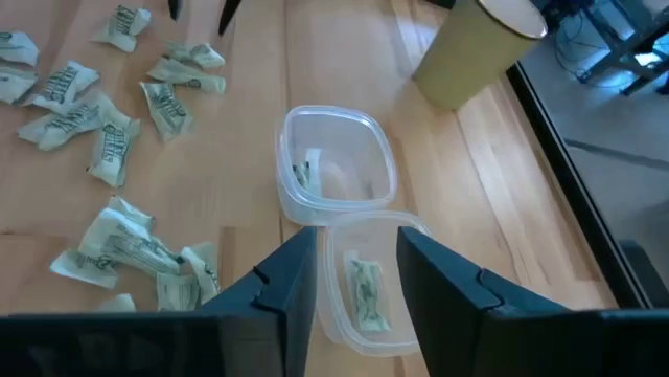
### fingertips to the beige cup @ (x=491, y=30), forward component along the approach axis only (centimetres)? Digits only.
26.3

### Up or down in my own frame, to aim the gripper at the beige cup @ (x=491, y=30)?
up

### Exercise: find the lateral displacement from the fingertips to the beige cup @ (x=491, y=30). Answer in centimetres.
right: 14.3

